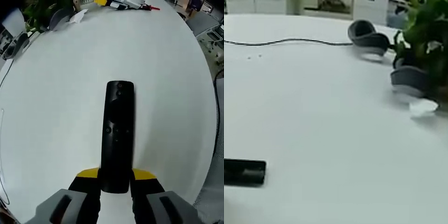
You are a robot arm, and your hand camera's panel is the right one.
Prompt: Is the table near (353, 154) less than 82 centimetres from the camera?
1) No
2) Yes
Response: 2

Prompt: What's the depth to the spot at (445, 207)?
1) 30.9 centimetres
2) 204.8 centimetres
3) 58.1 centimetres
4) 109.1 centimetres
Response: 1

Prompt: which of the spot at (252, 187) and the spot at (309, 5) does the camera see from farther away
1) the spot at (252, 187)
2) the spot at (309, 5)
Response: 2

